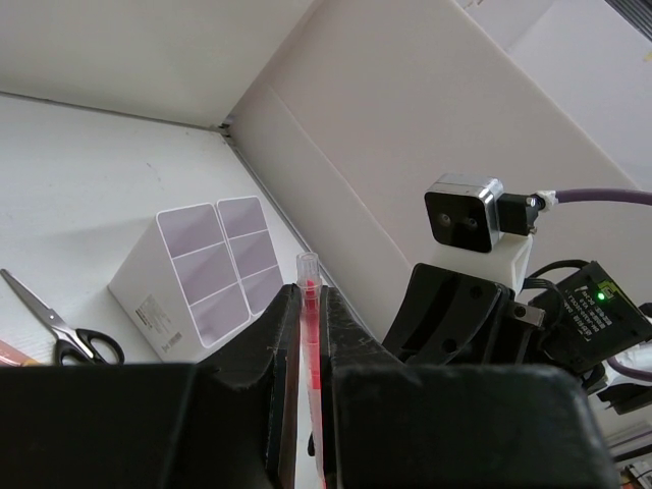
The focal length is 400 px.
**Could you estimate how far the black-handled scissors at [61, 330] is from the camera?**
Approximately 409 millimetres.

**For this image, determine the depth of the spot at pixel [95, 347].**
Approximately 424 millimetres.

**I'm wondering how far the white boxes at [195, 276] is from the spot at pixel [571, 39].**
Approximately 1207 millimetres.

**Can you tell how far the white boxes at [195, 276] is from the camera?**
Approximately 520 millimetres.

**The spot at pixel [362, 49]: more than 2000 millimetres from the lens or not? Write 1 for yes and 0 for no.**
0

**the depth at the spot at pixel [571, 39]?**
Approximately 1103 millimetres.

